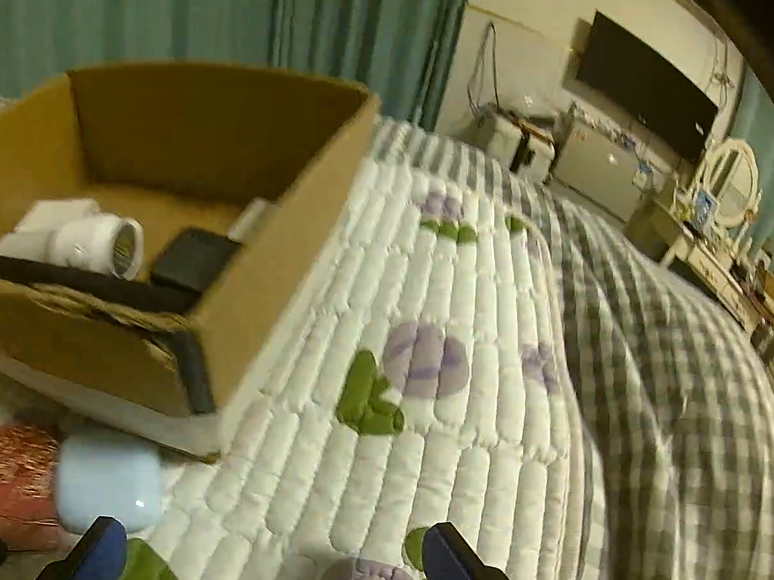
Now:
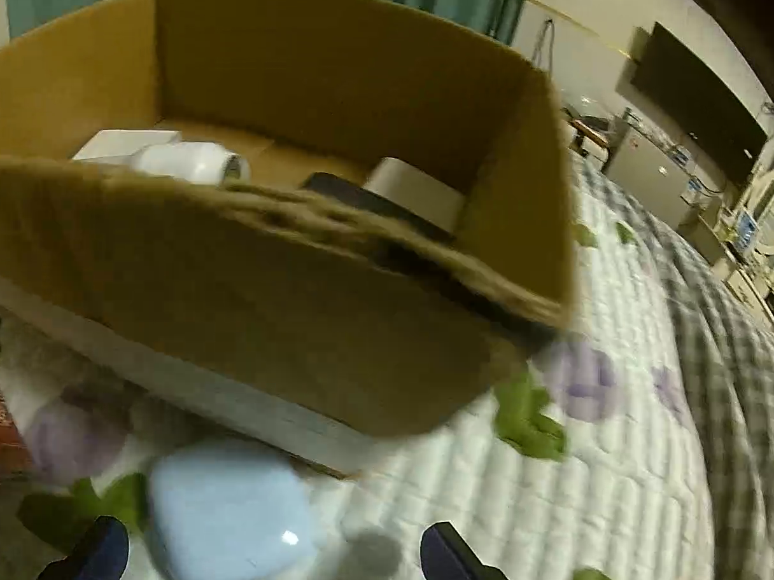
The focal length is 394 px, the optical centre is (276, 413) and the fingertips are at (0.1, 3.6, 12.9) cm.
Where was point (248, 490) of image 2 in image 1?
[109, 469]
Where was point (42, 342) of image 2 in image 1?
out of view
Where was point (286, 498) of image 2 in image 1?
[141, 475]
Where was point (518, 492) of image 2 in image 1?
[353, 465]
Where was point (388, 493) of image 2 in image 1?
[243, 472]
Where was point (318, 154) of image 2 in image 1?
[211, 203]
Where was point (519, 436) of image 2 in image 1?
[359, 418]
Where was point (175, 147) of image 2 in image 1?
[83, 223]
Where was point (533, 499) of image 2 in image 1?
[370, 470]
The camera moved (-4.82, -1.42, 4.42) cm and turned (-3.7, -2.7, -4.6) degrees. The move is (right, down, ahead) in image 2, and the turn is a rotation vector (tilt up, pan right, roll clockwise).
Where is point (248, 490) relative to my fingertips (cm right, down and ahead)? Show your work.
Same point in image 1: (109, 469)
Lens distortion: too large to triangulate
Estimated depth ≈ 11.5 cm
Right of the camera = (x - centre x) * depth / focal length = (248 - 276) * 11.5 / 394 = -0.8 cm
Down from the camera = (y - centre y) * depth / focal length = (490 - 413) * 11.5 / 394 = 2.2 cm
From the fingertips = (right, down, depth) - fingertips = (-0.8, 2.2, 11.5) - (0.1, 3.6, 12.9) = (-0.9, -1.4, -1.4) cm
Between the fingers? maybe
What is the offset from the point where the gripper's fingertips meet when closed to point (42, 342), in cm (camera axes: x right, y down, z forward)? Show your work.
Same point in image 1: out of view, so can't triangulate
Estimated depth ≈ 15.2 cm
Right of the camera ≈ -10.5 cm
Down from the camera ≈ -3.2 cm
From the fingertips = (right, down, depth) - fingertips = (-10.5, -3.2, 15.2) - (0.1, 3.6, 12.9) = (-10.6, -6.8, 2.3) cm
Between the fingers? no
